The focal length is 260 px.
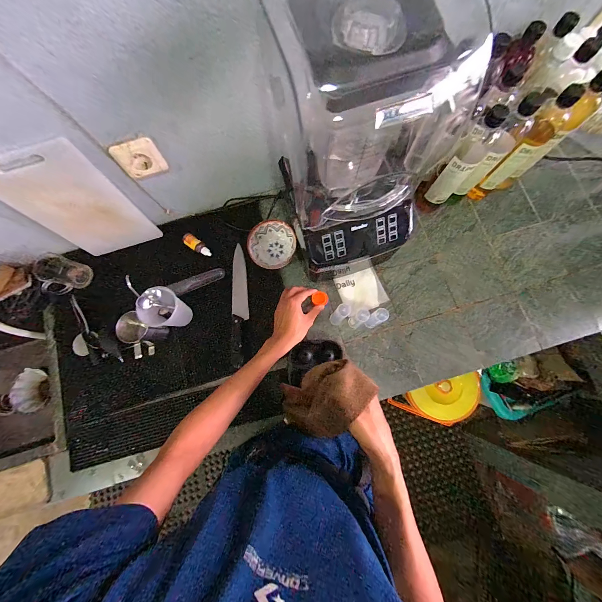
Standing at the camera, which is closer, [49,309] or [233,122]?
[233,122]

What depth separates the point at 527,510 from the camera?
1257 millimetres

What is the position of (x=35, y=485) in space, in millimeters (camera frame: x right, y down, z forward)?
(-622, 433, 610)

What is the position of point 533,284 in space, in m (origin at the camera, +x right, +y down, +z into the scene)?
(0.597, -0.041, 0.668)

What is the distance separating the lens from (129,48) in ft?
1.198

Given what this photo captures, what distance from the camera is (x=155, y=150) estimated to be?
0.510 m

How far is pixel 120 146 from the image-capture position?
48.5 centimetres

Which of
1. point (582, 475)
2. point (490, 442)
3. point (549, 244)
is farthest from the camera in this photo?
point (490, 442)

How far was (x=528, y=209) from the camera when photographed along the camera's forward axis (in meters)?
0.717

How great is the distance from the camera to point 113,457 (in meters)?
0.623

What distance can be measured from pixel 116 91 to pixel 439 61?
459mm

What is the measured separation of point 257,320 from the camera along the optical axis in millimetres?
672

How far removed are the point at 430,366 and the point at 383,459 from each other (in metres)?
0.333

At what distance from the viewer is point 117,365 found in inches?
25.45

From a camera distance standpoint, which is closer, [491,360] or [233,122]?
[233,122]

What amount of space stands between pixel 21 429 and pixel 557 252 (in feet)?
5.907

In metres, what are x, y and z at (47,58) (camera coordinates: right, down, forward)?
(-0.340, -0.325, 0.349)

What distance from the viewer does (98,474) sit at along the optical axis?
0.613m

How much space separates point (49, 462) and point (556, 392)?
1673 millimetres

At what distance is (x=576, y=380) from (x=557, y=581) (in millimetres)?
1021

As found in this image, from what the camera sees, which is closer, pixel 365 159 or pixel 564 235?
pixel 365 159

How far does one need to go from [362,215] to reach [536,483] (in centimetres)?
149.8

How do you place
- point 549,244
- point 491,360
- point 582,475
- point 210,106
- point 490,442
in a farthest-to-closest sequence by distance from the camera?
point 490,442 → point 582,475 → point 549,244 → point 491,360 → point 210,106
